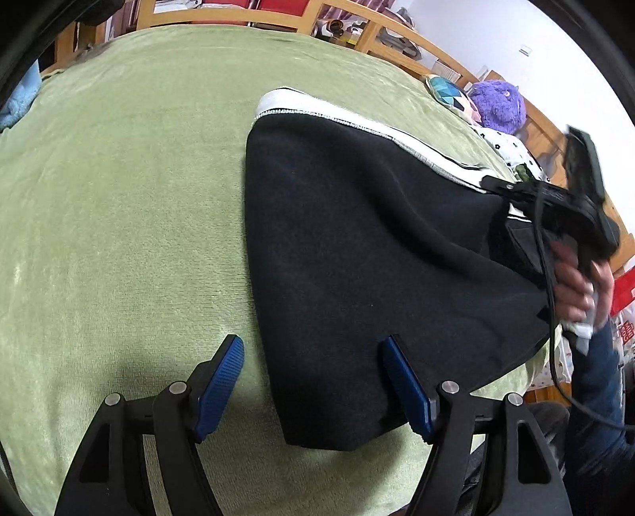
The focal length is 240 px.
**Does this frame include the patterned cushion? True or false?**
true

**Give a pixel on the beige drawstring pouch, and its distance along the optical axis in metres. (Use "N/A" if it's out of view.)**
N/A

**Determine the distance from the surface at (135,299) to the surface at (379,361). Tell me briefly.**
Estimated: 0.131 m.

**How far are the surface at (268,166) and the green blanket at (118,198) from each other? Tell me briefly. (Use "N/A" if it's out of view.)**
0.110 m

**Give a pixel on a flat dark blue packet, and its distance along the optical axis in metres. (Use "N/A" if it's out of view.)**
N/A

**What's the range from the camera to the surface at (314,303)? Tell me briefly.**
It's roughly 0.124 m from the lens.

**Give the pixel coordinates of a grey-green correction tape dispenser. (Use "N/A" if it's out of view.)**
N/A

